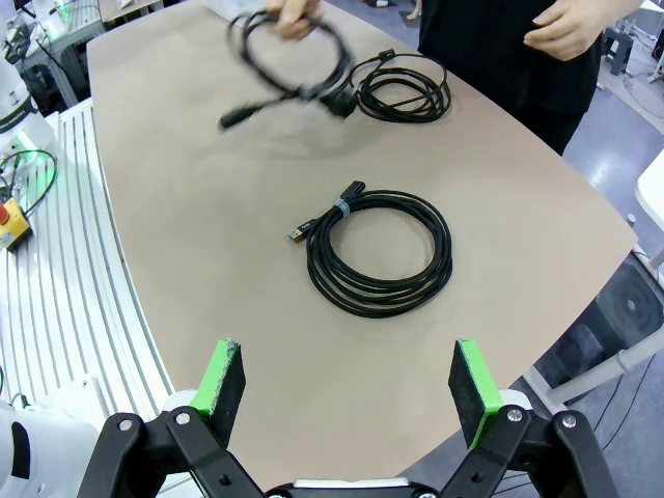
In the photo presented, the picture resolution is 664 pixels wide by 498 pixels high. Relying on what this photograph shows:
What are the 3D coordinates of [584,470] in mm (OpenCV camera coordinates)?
(60, 51, 65)

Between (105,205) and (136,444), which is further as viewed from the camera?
(105,205)

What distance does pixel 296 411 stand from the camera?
0.312 m

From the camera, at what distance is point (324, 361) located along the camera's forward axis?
1.106ft

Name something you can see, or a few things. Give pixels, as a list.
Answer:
- lifted cable (291, 52)

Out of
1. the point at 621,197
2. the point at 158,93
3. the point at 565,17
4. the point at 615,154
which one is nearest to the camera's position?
the point at 565,17

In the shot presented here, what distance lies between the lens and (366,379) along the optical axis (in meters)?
0.328

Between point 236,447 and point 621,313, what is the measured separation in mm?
1058

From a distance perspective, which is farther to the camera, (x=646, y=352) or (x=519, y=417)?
(x=646, y=352)

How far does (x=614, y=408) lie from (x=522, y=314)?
121.2 centimetres

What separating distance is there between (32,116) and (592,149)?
2.685 meters

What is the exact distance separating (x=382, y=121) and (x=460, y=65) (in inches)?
10.68

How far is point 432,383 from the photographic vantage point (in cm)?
32.5

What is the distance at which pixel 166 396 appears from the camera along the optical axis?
44.1 centimetres

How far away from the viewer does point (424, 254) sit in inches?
15.70

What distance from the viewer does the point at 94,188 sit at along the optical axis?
2.155 ft

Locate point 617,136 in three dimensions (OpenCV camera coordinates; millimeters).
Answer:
(2002, -857, 1988)

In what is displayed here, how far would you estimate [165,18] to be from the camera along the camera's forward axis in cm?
79.7
